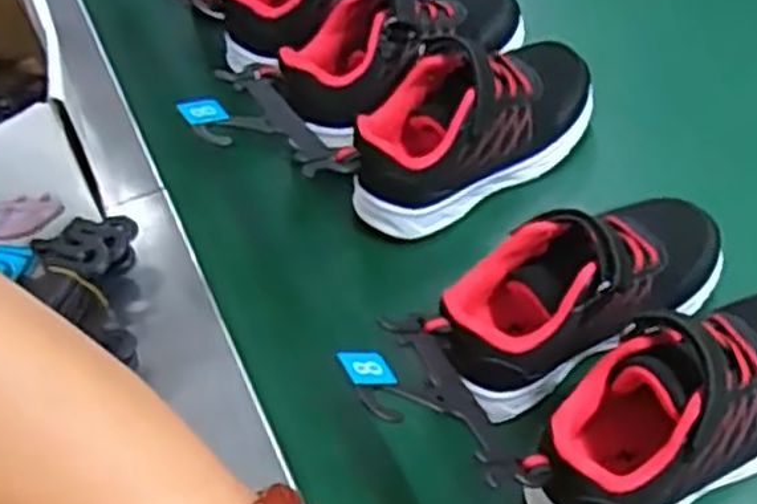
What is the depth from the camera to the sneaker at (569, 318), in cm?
45.5
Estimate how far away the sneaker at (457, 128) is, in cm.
54.6
